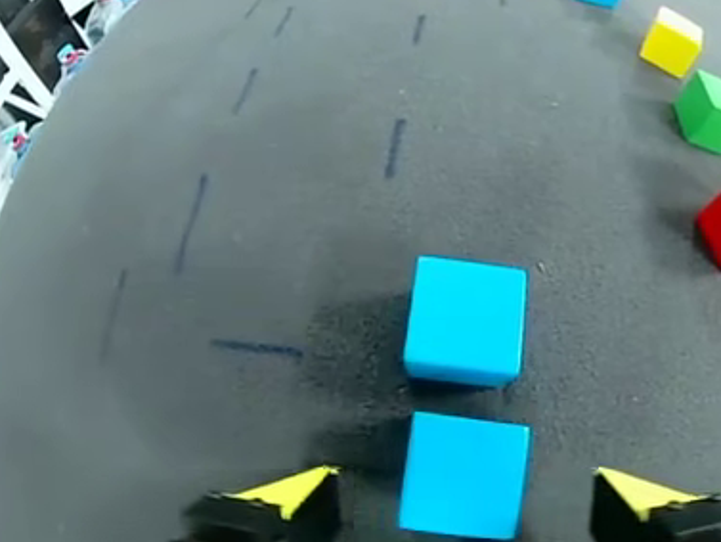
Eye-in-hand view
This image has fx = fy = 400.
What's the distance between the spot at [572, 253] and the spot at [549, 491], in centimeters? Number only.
8.6

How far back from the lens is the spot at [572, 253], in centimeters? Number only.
13.3

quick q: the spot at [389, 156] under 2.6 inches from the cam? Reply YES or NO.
NO.

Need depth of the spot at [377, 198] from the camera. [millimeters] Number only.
153

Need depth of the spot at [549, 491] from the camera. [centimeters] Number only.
10.4

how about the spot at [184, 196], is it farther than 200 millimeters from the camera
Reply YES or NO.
NO.

